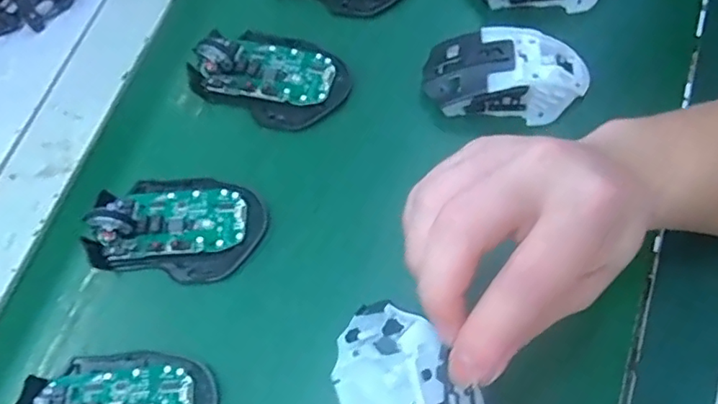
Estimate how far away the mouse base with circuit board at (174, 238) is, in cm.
37.9
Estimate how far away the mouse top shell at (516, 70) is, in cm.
40.3
